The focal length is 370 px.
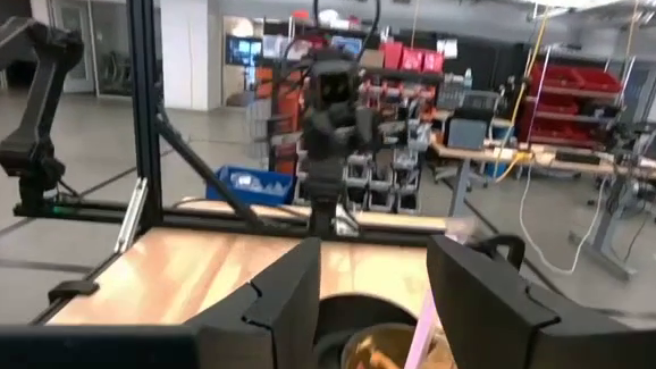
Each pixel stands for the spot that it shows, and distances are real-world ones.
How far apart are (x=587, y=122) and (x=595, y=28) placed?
1.245 metres

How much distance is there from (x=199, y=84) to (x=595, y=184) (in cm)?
572.7

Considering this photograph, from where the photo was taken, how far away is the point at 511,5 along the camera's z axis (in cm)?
458.1

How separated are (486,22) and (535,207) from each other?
8.138 ft

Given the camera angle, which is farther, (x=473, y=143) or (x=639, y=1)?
(x=639, y=1)

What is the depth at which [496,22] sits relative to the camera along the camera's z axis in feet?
15.192

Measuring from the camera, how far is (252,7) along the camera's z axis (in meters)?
5.015

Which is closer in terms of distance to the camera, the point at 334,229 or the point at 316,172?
the point at 316,172

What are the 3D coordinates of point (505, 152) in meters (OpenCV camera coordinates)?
(1.167, -0.208, 2.364)

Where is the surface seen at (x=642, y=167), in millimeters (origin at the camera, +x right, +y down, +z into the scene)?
(2091, -113, 2348)

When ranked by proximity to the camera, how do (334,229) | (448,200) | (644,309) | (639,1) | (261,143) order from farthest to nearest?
(639,1) > (448,200) > (261,143) > (644,309) > (334,229)

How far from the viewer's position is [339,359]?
46.4 cm

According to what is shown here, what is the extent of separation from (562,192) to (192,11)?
539.0cm

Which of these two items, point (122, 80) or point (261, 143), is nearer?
point (261, 143)

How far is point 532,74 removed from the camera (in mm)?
4454

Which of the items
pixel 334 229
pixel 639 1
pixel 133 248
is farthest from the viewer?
pixel 639 1

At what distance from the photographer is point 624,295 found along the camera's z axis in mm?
2269

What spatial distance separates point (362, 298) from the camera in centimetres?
49.8

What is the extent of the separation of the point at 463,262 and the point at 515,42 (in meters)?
5.408

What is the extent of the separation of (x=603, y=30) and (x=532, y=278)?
3.981 m

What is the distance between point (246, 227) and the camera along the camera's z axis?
79.5cm

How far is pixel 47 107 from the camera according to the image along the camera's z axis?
2.445 feet

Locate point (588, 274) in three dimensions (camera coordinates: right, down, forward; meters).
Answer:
(1.842, 0.634, 2.508)
